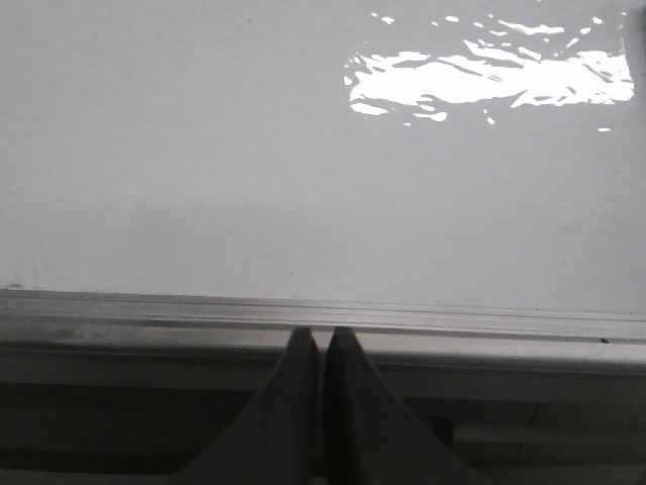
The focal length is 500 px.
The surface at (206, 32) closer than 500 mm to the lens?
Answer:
yes
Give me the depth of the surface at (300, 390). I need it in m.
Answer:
0.085 m
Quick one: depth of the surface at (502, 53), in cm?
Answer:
20.4 cm
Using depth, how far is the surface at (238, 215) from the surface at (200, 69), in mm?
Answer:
63 mm
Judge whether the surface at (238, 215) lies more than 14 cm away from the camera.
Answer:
yes
